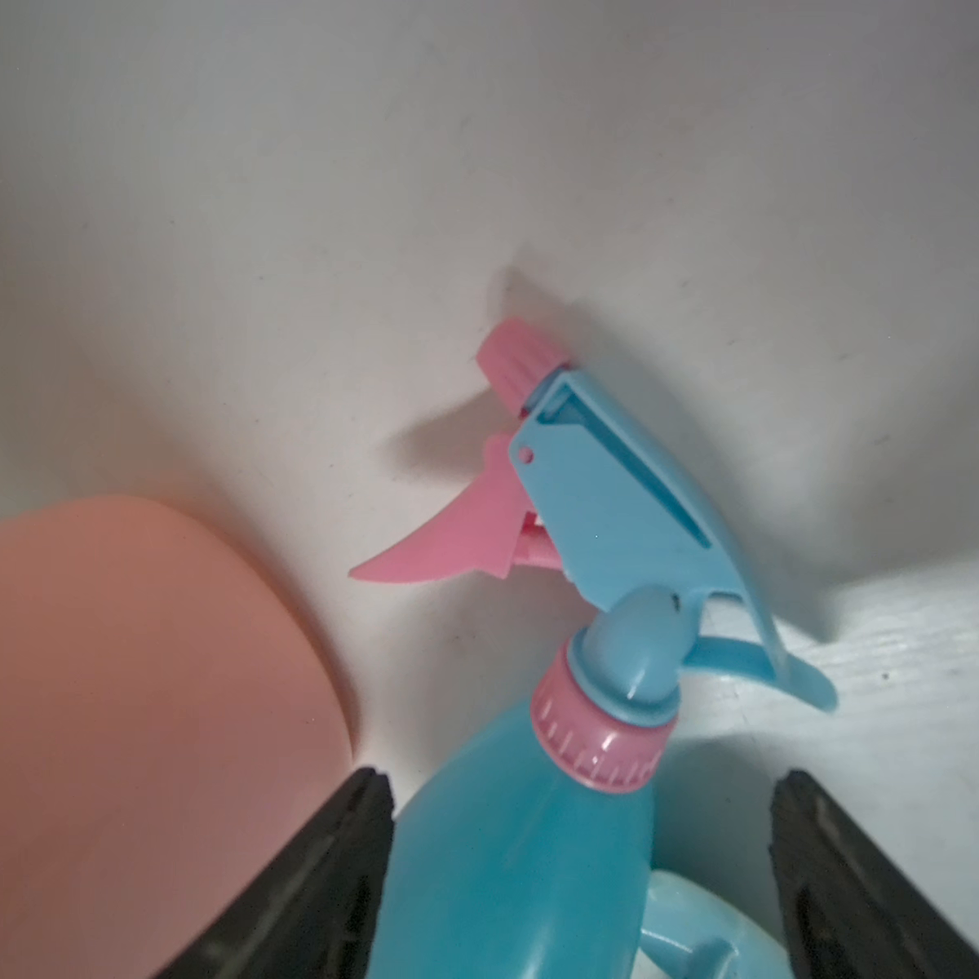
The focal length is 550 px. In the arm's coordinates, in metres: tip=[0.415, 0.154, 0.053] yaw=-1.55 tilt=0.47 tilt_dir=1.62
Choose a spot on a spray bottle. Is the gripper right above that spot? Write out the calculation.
Spray bottle: at (518, 855)
Where the gripper would land: (604, 739)
Error right in the picture ≈ -0.010 m
Error up in the picture ≈ -0.019 m
Picture right, in the arm's axes = (cos(yaw), sin(yaw)) = (cos(-1.55), sin(-1.55)) = (0.021, -1.000)
Picture up, in the arm's axes = (-sin(yaw), cos(yaw)) = (1.000, 0.021)
Move = error right · picture right + error up · picture up = -0.010 · (0.021, -1.000) + (-0.019) · (1.000, 0.021) = (-0.019, 0.010) m
Goal = tip + move = (0.415, 0.154) + (-0.019, 0.010) = (0.396, 0.164) m
Distance to move = √((-0.019)² + 0.010²) = 0.021 m
Lined up (within 0.02 m)? 0.021 ≥ 0.02, so no
